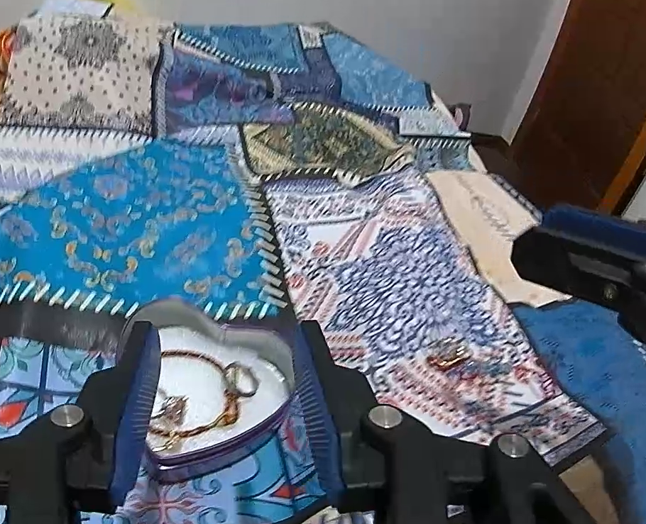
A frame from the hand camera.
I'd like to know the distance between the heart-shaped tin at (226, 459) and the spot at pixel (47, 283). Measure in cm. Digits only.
15.5
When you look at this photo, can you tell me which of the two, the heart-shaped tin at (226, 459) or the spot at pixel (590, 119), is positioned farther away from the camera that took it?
spot at pixel (590, 119)
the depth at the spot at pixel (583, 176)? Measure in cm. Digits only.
173.7
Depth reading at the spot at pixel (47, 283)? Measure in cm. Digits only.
23.5
